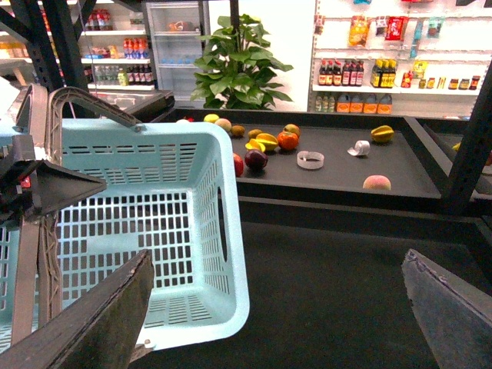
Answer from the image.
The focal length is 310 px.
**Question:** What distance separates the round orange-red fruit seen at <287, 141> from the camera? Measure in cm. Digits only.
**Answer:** 125.8

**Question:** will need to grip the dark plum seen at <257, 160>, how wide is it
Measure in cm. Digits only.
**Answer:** 8.5

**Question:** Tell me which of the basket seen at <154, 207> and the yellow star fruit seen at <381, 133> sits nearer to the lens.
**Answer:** basket

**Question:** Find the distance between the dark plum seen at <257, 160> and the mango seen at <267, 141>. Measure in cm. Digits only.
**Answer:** 17.6

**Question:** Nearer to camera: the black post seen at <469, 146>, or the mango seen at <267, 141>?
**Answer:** black post

